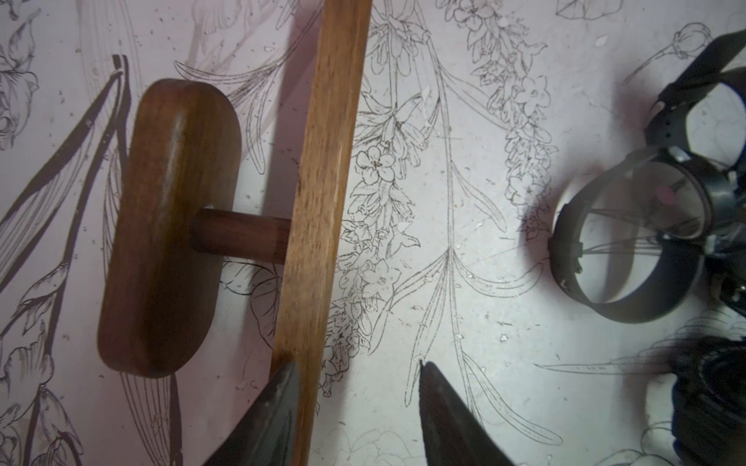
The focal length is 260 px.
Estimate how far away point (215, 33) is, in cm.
15.8
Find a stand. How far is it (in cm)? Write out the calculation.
Position in the image: (169, 225)
Endpoints: (121, 202), (339, 233)
Apparent size = sqrt((339 - 121)^2 + (233 - 202)^2) = 220 px
True size: about 8.7 cm
Distance from the camera = focal length * true size / apparent size = 260 * 8.7 / 220 = 10.3 cm
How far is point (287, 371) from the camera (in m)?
0.086
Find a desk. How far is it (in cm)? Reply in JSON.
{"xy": [484, 322], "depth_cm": 14.4}
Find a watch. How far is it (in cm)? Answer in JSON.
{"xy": [654, 197], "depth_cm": 13.0}
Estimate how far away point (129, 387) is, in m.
0.150
